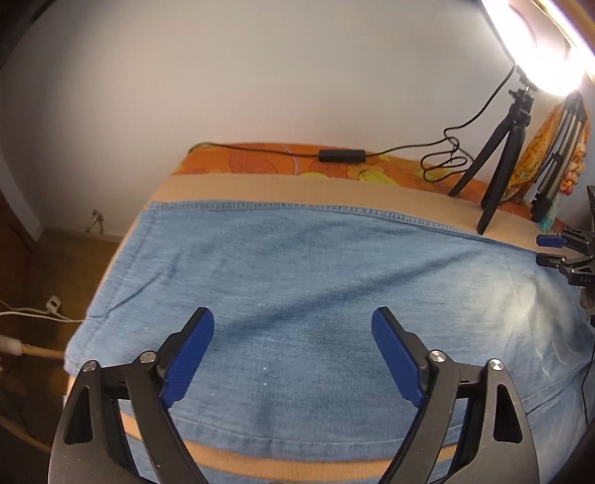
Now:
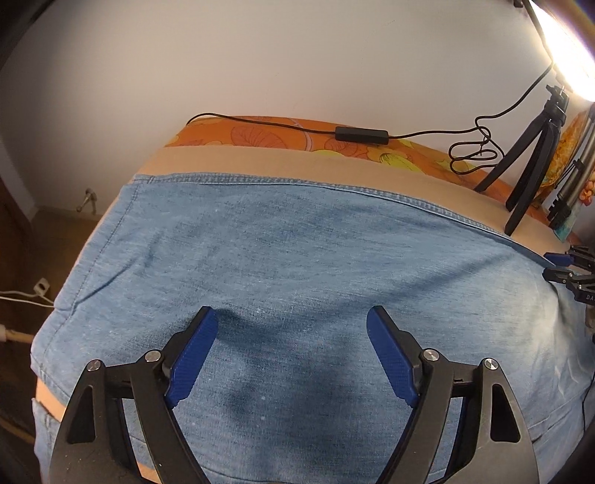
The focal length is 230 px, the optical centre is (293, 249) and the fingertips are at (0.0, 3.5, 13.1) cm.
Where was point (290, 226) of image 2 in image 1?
[281, 241]
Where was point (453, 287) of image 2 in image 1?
[418, 282]
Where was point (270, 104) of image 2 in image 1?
[263, 130]
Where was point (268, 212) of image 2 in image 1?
[263, 231]
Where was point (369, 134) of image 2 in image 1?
[348, 155]
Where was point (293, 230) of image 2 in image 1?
[283, 244]
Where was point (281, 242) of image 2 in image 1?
[274, 254]
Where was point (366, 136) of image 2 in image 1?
[346, 156]
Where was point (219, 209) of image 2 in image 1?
[225, 231]
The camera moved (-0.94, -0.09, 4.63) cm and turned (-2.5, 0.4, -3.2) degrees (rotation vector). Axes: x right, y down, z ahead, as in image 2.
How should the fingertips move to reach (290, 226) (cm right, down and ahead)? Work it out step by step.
Match in image 1: (281, 241)
Lens distortion: small
With the camera's turn undone = (281, 241) rotated by (2.5, -0.4, 3.2) degrees = (280, 230)
Shift in x = 280 − 290 = -10 px
Pixels from centre = 280 − 293 = -13 px
Depth = (focal length × move right − pixels from centre × move ahead) / shift = (230 × (-0.94) − (-13) × 4.63) / (-10) = (-216.2 − (-60.19)) / (-10) = -156.01 / (-10) = 15.6 cm
Right of the camera = (x − centre x) × depth / focal length = (290 − 293) × 15.6 / 230 = -0.2 cm
Down from the camera = (y − centre y) × depth / focal length = (226 − 249) × 15.6 / 230 = -1.6 cm
From the fingertips = (right, down, depth) − fingertips = (-0.2, -1.6, 15.6) − (0.0, 3.5, 13.1) = (-0.2, -5.1, 2.5) cm
Would the fingertips close on that exact spot? no
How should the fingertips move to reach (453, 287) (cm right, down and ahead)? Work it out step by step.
Match in image 1: (418, 282)
Lens distortion: too large to triangulate
Depth ≈ 13.9 cm
Right of the camera ≈ 11.9 cm
Down from the camera ≈ 2.8 cm
From the fingertips = (right, down, depth) − fingertips = (11.9, 2.8, 13.9) − (0.0, 3.5, 13.1) = (11.9, -0.7, 0.8) cm
Would the fingertips close on that exact spot? no
